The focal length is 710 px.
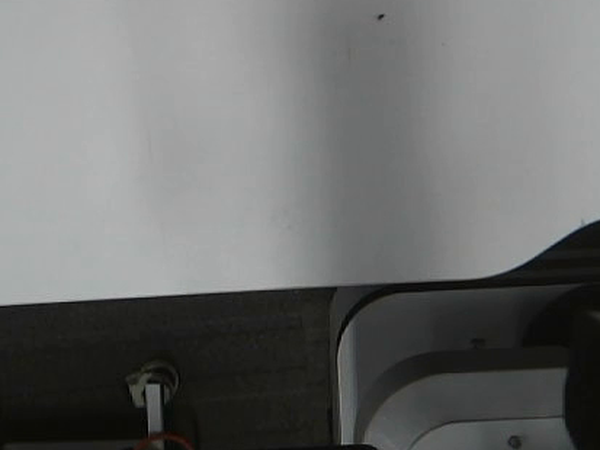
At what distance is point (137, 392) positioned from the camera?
4.421 feet

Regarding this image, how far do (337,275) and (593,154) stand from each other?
11.4 cm

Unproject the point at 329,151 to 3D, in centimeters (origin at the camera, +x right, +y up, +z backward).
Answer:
(1.2, 3.0, -28.9)

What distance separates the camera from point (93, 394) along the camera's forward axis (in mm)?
1358

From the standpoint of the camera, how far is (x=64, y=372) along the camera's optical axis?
1.341 meters

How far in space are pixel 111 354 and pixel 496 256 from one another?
1.147 metres

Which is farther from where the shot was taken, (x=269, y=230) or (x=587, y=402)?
(x=269, y=230)

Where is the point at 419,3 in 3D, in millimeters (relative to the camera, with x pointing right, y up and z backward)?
(46, 86, -278)

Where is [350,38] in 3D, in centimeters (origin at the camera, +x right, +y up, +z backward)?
(2.0, 7.3, -28.0)

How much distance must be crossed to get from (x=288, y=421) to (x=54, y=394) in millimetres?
443

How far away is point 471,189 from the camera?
0.294 m

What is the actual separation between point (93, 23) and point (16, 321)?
1.144m

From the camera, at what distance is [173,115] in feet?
0.933

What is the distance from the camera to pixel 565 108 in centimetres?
28.8

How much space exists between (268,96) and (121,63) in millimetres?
59

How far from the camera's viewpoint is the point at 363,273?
299 millimetres

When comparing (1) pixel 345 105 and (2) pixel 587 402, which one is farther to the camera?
(1) pixel 345 105

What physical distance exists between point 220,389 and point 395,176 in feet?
3.749

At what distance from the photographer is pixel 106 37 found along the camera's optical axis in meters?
0.278

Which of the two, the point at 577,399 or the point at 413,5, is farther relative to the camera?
the point at 413,5

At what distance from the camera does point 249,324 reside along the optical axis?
1334 millimetres
